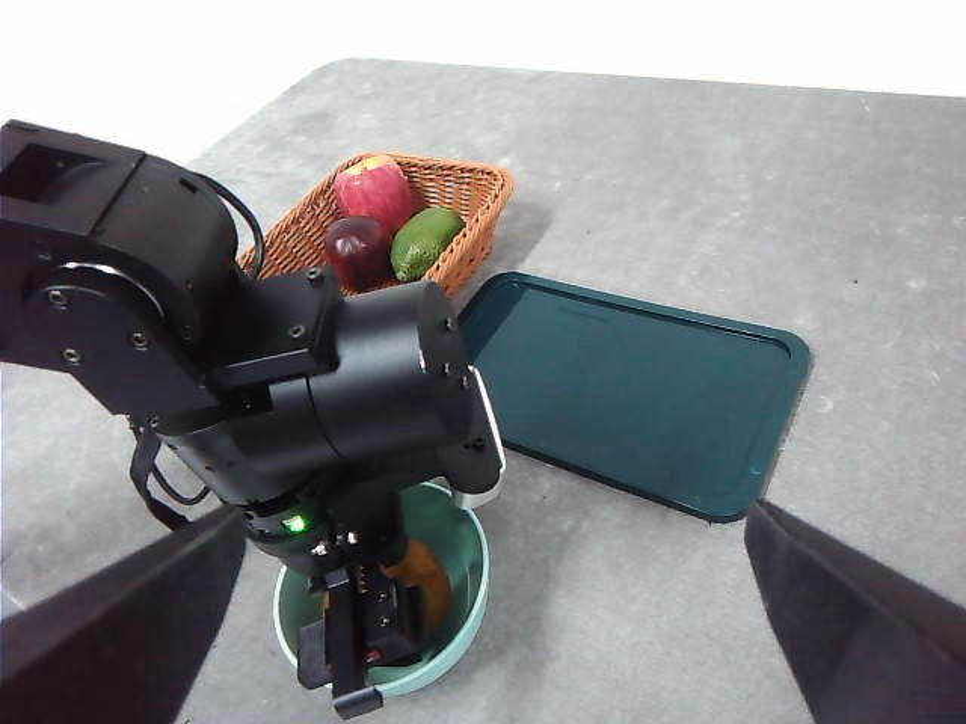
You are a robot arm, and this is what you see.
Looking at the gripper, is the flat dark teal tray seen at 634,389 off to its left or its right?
Right.
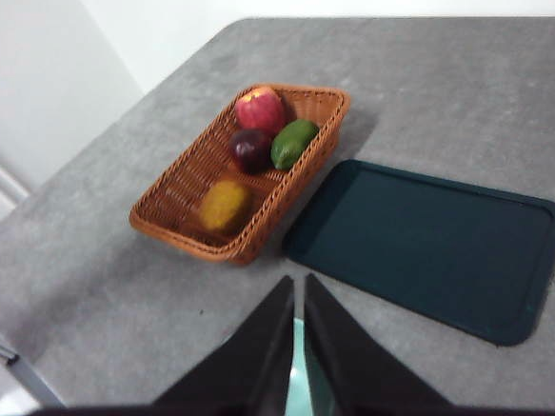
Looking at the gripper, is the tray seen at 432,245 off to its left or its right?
Right.
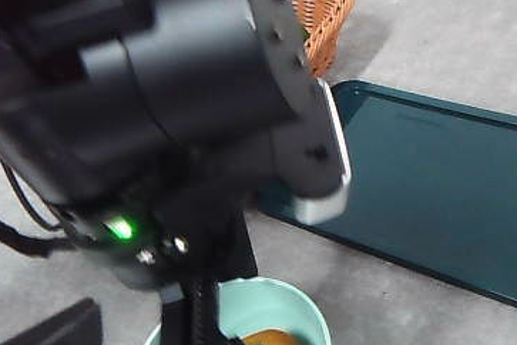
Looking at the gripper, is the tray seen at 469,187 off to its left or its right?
Right.
